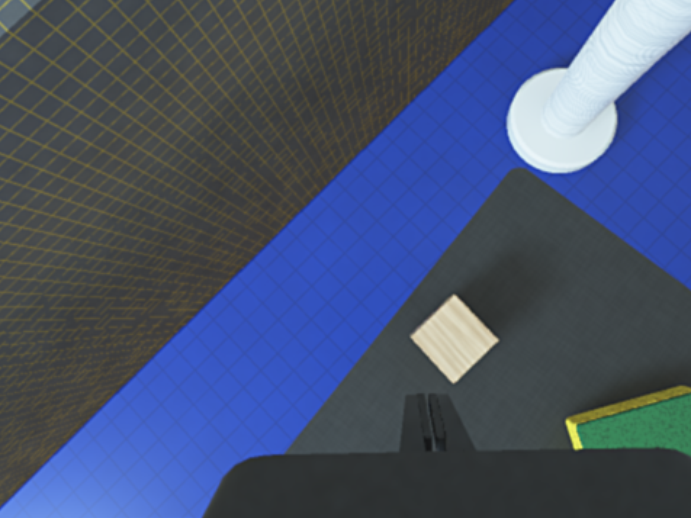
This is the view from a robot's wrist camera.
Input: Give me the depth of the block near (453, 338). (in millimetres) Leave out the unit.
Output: 426
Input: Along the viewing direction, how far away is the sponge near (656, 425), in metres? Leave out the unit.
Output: 0.417
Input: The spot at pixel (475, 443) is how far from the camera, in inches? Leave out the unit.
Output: 18.2
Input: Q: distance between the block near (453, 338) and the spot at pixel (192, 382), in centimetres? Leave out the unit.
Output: 23.0
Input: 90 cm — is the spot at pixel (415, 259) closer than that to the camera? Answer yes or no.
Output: yes
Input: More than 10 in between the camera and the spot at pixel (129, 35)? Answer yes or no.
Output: yes
